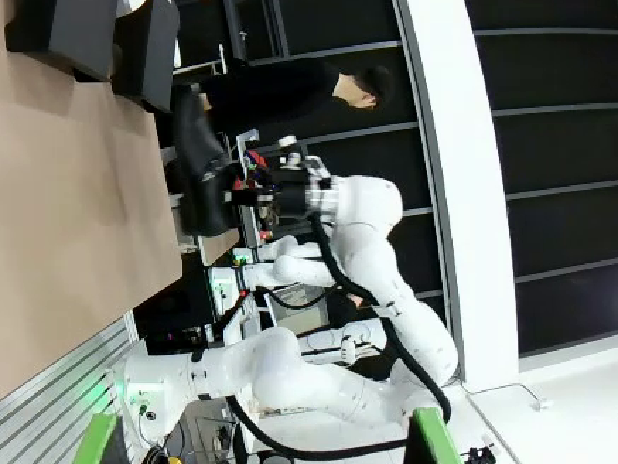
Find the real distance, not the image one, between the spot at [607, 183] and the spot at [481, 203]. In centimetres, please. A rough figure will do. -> 133 cm.
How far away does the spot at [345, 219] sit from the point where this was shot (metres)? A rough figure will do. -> 0.92 m.
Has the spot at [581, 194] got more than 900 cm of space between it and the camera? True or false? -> False.
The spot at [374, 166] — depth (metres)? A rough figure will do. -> 4.63 m.
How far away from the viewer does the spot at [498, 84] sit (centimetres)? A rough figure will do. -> 427 cm.
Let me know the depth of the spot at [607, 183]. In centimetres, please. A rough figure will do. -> 427 cm.
